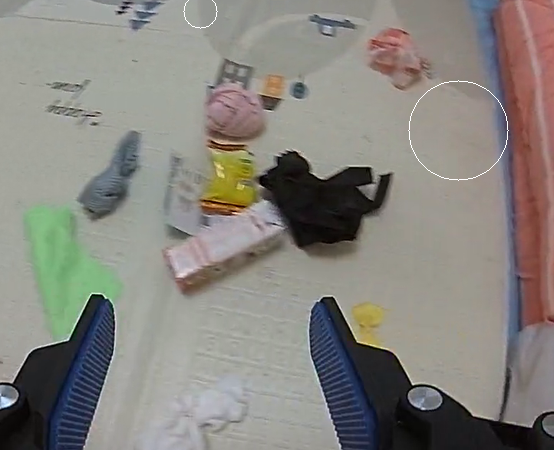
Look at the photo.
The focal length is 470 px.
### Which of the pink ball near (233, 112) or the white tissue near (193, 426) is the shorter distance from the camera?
The white tissue.

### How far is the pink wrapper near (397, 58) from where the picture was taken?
About 60.9 centimetres.

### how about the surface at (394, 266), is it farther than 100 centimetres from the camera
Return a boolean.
False

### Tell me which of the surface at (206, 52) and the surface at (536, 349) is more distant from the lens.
The surface at (206, 52).

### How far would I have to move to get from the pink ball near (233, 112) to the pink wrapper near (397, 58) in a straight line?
About 24.5 centimetres.

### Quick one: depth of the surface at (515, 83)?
About 57.0 centimetres.

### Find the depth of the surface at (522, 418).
About 38.3 centimetres.

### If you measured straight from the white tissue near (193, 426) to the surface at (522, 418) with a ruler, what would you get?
About 32.1 centimetres.

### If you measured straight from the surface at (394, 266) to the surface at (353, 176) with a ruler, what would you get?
About 11.3 centimetres.

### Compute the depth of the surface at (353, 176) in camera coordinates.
About 50.5 centimetres.

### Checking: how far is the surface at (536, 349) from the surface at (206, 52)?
About 57.1 centimetres.

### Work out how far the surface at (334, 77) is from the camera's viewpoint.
About 64.2 centimetres.

